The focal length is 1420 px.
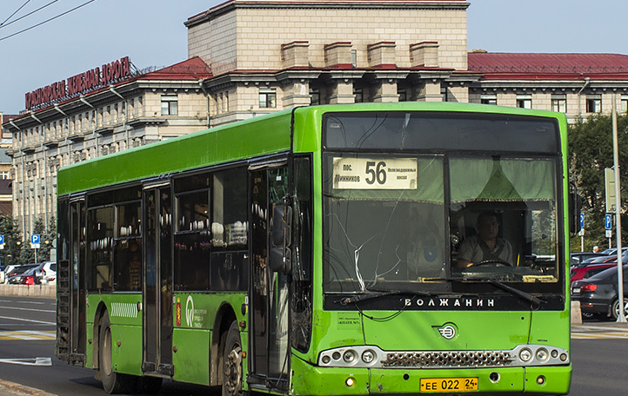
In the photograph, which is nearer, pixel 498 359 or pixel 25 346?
pixel 498 359

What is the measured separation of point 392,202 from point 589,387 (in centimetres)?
671

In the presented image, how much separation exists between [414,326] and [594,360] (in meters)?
11.0

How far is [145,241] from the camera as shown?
50.4 feet

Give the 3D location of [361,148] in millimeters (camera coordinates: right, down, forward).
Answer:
(389, -411, 11729)

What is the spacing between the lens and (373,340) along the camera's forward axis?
11.5m

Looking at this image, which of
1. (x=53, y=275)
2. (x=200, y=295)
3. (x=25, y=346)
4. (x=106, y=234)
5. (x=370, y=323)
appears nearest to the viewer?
(x=370, y=323)

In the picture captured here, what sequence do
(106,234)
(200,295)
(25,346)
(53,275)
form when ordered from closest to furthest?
(200,295) → (106,234) → (25,346) → (53,275)

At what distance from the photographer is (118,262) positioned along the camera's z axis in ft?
53.3

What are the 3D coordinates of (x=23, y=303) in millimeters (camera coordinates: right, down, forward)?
(-11462, 4185, 56010)

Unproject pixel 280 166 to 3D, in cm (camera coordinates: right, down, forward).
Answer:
(-28, -27, 1204)

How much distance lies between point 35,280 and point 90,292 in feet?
177

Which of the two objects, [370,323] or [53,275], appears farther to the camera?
[53,275]

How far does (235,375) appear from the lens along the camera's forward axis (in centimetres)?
1309

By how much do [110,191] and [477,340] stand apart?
6.32 meters

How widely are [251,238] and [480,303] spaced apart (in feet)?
7.04

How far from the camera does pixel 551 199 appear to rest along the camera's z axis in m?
12.1

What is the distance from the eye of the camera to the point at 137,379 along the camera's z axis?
55.3ft

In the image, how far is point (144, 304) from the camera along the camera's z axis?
15387mm

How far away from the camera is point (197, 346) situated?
1383 centimetres

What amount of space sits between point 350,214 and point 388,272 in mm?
557

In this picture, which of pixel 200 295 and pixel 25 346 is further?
pixel 25 346

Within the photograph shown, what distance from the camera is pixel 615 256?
172 ft
